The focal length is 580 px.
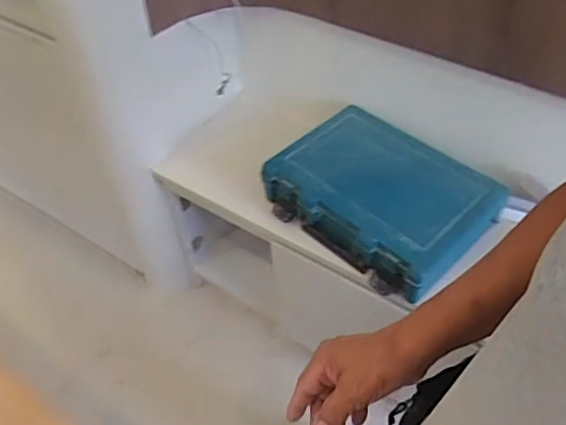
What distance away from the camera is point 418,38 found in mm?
1141

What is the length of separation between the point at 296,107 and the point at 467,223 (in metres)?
0.518

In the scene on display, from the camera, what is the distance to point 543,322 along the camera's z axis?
0.996 ft

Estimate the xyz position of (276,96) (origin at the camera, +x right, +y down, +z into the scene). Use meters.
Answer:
(-0.015, -0.277, 1.382)

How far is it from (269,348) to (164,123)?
2.140ft

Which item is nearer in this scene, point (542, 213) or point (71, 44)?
point (542, 213)

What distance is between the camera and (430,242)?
1069 mm

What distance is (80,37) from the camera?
3.845ft

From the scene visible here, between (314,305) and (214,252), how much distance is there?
53.0 centimetres

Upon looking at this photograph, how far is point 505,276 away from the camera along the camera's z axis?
1.636ft

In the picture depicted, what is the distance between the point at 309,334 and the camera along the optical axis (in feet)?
4.142

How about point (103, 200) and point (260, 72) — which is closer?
point (260, 72)

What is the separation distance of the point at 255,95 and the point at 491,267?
0.965 m

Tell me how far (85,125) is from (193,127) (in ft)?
0.812

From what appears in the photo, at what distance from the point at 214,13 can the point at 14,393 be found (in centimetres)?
85.8

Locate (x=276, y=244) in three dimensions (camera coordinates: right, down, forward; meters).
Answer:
(-0.013, 0.068, 1.223)

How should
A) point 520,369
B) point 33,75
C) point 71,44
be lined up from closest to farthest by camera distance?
1. point 520,369
2. point 71,44
3. point 33,75

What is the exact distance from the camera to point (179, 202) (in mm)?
1471

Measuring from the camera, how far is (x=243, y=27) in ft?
4.165

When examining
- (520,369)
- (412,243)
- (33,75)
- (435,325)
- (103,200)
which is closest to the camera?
(520,369)

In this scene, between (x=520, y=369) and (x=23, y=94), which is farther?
(x=23, y=94)

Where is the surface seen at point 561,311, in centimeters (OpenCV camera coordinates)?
(14.1, 5.0, 29.3)

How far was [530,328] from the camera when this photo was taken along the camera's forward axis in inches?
12.26
